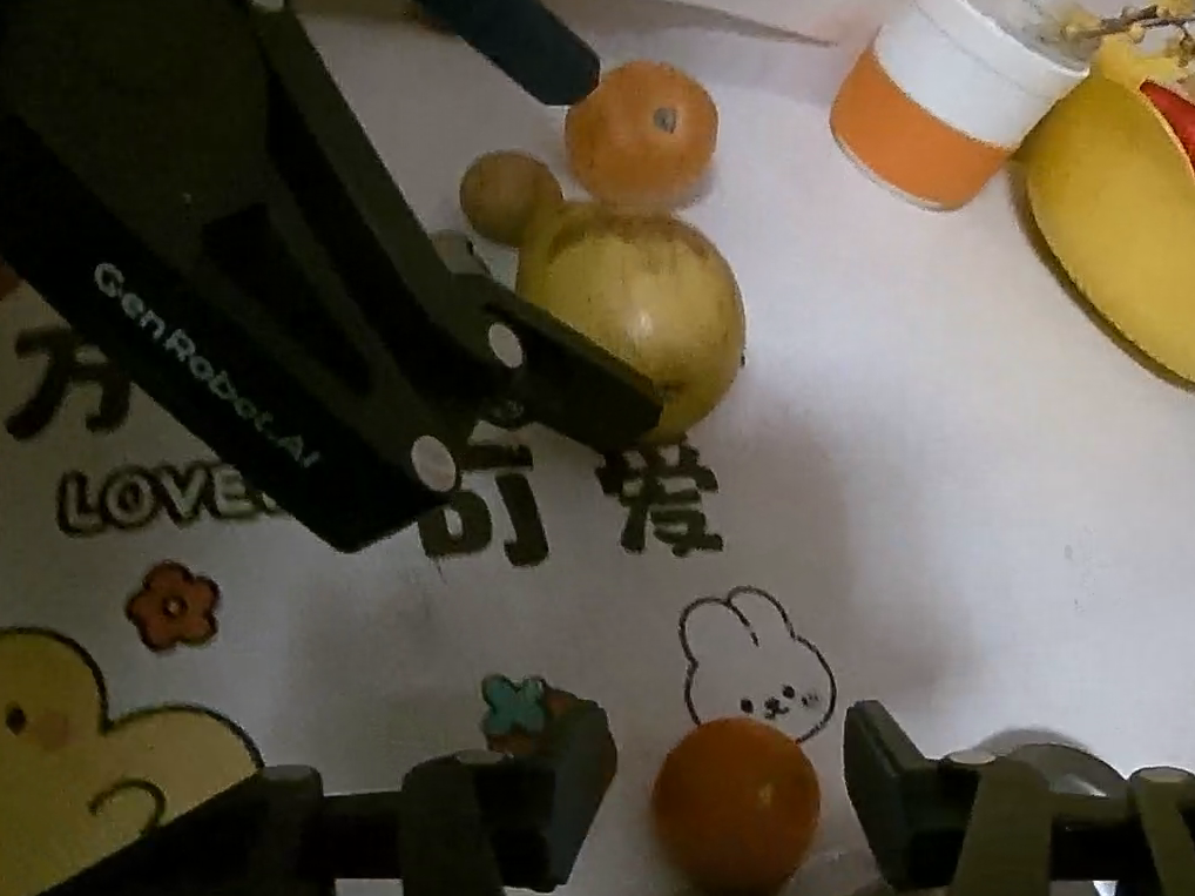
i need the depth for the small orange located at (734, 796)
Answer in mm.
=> Approx. 155 mm
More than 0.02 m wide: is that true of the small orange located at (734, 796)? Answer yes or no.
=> Yes
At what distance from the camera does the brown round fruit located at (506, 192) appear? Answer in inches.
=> Approx. 8.6 in
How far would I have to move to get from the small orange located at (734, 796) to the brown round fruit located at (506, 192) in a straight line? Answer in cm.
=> Approx. 16.3 cm
